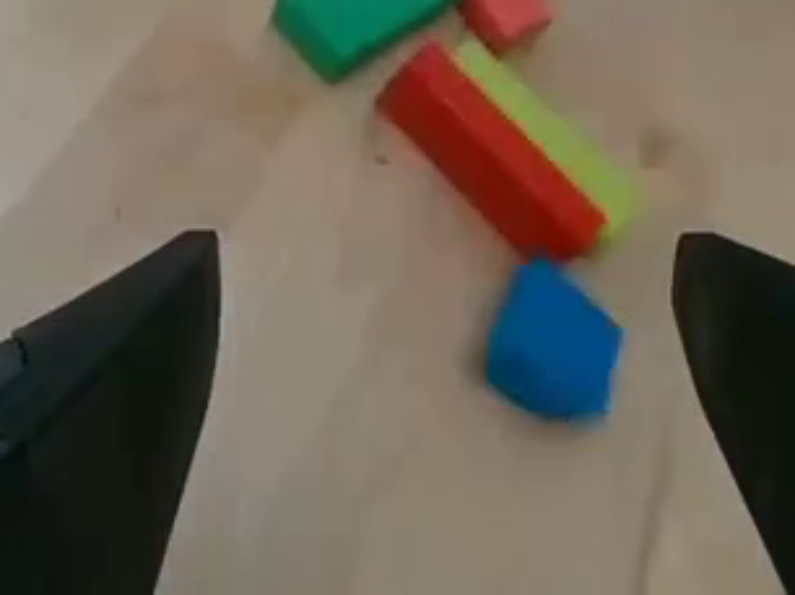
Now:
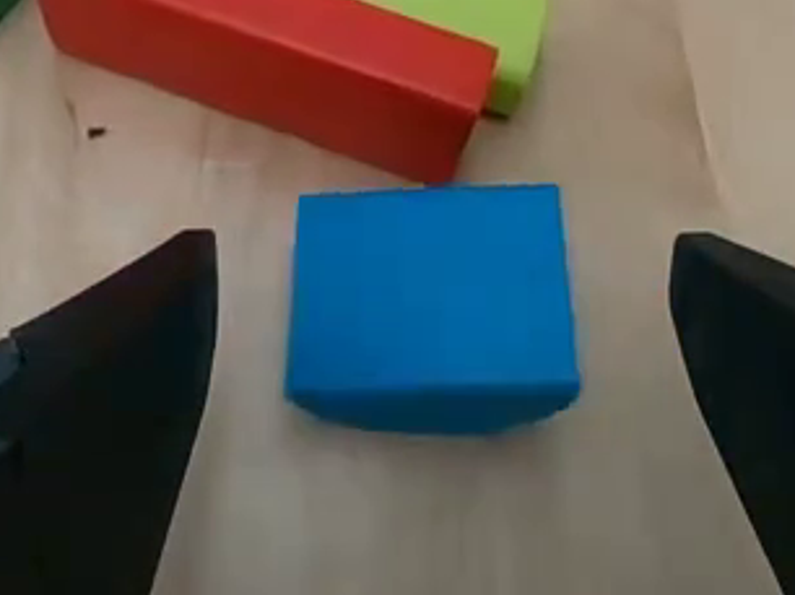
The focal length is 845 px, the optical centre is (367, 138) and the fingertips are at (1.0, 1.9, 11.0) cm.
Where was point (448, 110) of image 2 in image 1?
[568, 236]
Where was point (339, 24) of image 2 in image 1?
[535, 169]
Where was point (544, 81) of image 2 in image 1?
[615, 243]
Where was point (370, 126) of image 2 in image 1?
[525, 226]
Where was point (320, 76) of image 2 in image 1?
[515, 191]
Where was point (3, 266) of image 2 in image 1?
[320, 216]
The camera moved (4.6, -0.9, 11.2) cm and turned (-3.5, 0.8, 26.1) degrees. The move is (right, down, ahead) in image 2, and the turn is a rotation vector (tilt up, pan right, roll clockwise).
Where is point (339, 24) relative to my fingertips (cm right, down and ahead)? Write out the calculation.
In image 1: (535, 169)
Lens distortion: small
Without the rotation = (535, 169) rotated by (3.5, -0.8, -26.1) degrees = (508, 45)
Parallax in x = 508 - 339 = 169 px
Pixels from centre = 508 - 367 = 141 px
Depth = (focal length × move right - pixels from centre × move ahead) / parallax = (845 × 4.6 - 141 × 11.2) / 169 = (3887 - 1579.2) / 169 = 2307.8 / 169 = 13.7 cm
Right of the camera = (x - centre x) × depth / focal length = (339 - 367) × 13.7 / 845 = -0.5 cm
Down from the camera = (y - centre y) × depth / focal length = (24 - 138) × 13.7 / 845 = -1.8 cm
From the fingertips = (right, down, depth) - fingertips = (-0.5, -1.8, 13.7) - (1.0, 1.9, 11.0) = (-1.5, -3.7, 2.7) cm
Is that point where the fingertips would close? no
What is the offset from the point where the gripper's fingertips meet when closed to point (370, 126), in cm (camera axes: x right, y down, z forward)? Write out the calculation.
In image 1: (525, 226)
Lens distortion: small
Without the rotation = (525, 226) rotated by (3.5, -0.8, -26.1) degrees = (524, 100)
Parallax in x = 524 - 370 = 154 px
Pixels from centre = 524 - 367 = 157 px
Depth = (focal length × move right - pixels from centre × move ahead) / parallax = (845 × 4.6 - 157 × 11.2) / 154 = (3887 - 1758.4) / 154 = 2128.6 / 154 = 13.8 cm
Right of the camera = (x - centre x) × depth / focal length = (370 - 367) × 13.8 / 845 = 0.0 cm
Down from the camera = (y - centre y) × depth / focal length = (126 - 138) × 13.8 / 845 = -0.2 cm
From the fingertips = (right, down, depth) - fingertips = (0.0, -0.2, 13.8) - (1.0, 1.9, 11.0) = (-1.0, -2.1, 2.8) cm
Is that point where the fingertips would close? no
